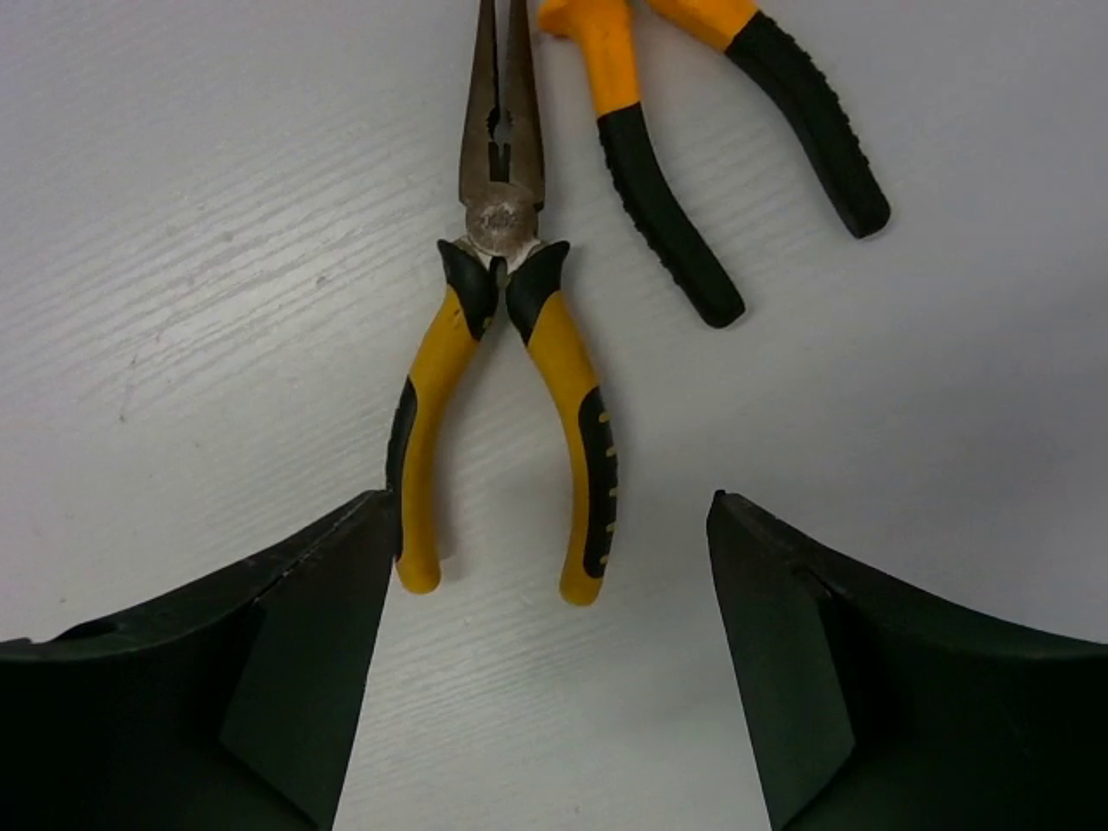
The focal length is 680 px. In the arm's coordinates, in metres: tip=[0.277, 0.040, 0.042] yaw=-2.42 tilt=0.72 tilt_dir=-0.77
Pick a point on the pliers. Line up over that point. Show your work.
Pliers: pixel (502, 182)
Spot straight below the gripper: (560, 468)
Offset right in the picture ≈ -0.013 m
Offset up in the picture ≈ 0.074 m
Picture right, in the arm's axes = (cos(yaw), sin(yaw)) = (cos(-2.42), sin(-2.42)) = (-0.751, -0.661)
Picture up, in the arm's axes = (-sin(yaw), cos(yaw)) = (0.661, -0.751)
Move = offset right × picture right + offset up × picture up = -0.013 × (-0.751, -0.661) + 0.074 × (0.661, -0.751) = (0.059, -0.047) m
Target = tip + move = (0.277, 0.040) + (0.059, -0.047) = (0.336, -0.007) m
Length of the move = √(0.059² + (-0.047)²) = 0.075 m
Already lined up (within 0.02 m)? 0.075 ≥ 0.02, so no
